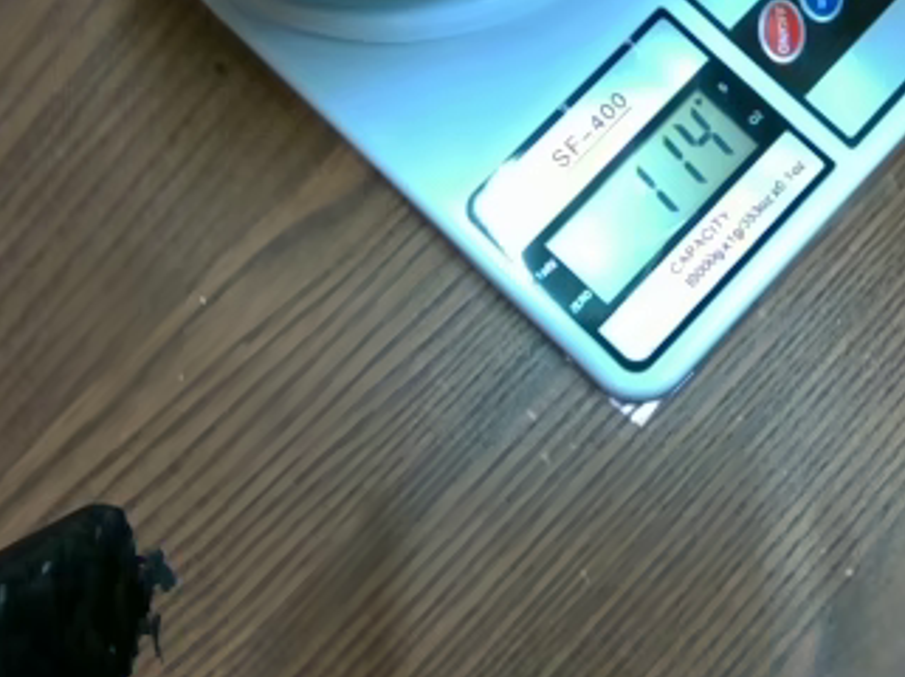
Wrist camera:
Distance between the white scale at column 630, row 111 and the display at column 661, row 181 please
0.7 inches
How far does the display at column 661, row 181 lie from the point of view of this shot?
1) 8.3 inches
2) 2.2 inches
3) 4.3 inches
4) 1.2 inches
1) 8.3 inches
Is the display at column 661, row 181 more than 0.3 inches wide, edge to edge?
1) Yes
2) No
1) Yes
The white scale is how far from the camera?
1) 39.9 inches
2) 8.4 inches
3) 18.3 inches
2) 8.4 inches
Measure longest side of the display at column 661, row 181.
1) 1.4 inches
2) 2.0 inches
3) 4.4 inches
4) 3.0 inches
2) 2.0 inches
